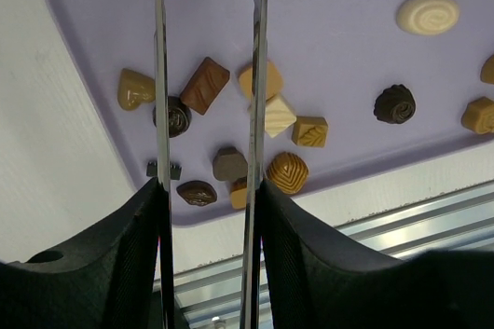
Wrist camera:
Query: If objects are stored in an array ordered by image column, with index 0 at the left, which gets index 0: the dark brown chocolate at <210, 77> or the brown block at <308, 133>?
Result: The dark brown chocolate
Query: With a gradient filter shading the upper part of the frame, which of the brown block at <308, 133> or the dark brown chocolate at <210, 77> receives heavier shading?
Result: The dark brown chocolate
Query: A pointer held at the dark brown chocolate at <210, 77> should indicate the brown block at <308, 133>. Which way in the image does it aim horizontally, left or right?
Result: Right
